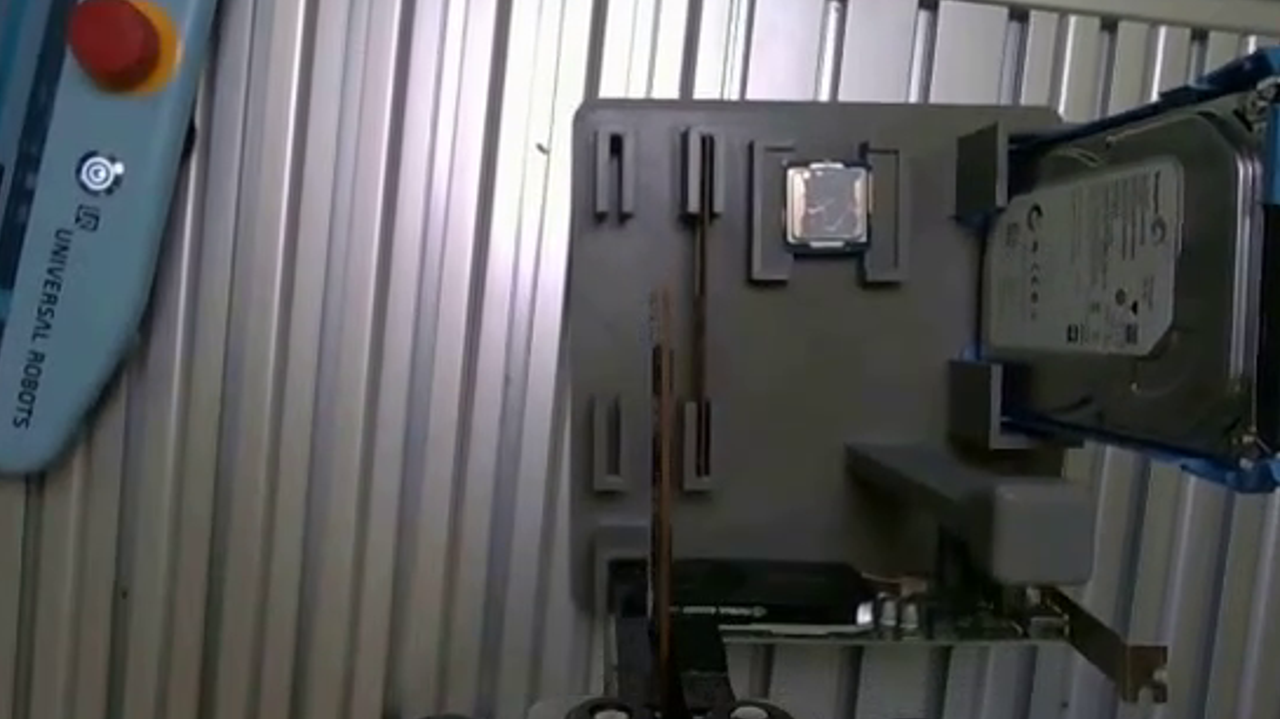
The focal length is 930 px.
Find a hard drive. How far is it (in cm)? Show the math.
Position in the image: (1147, 285)
Edge pixels: (1138, 442), (1158, 116)
Apparent size = sqrt((1158 - 1138)^2 + (442 - 116)^2) = 327 px
Real size: about 10.0 cm
Distance from the camera = focal length * real size / apparent size = 930 * 10.0 / 327 = 28.4 cm
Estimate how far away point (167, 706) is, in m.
0.40
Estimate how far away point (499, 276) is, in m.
0.39
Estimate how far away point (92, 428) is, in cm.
38.9
